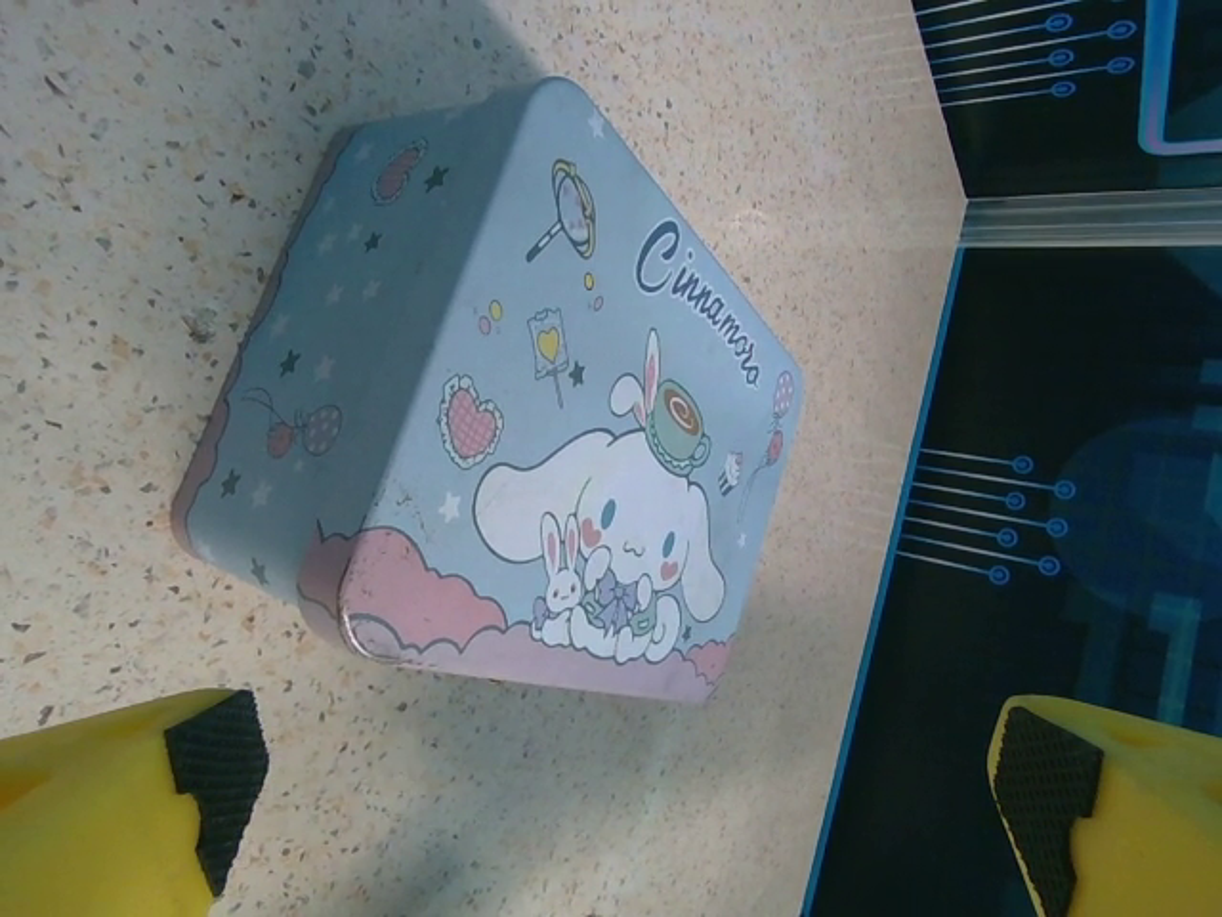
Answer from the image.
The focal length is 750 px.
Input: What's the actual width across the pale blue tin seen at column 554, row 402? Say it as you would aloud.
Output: Thirteen centimetres.
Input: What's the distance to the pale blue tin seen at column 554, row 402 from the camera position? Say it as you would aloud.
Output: Seventeen centimetres.
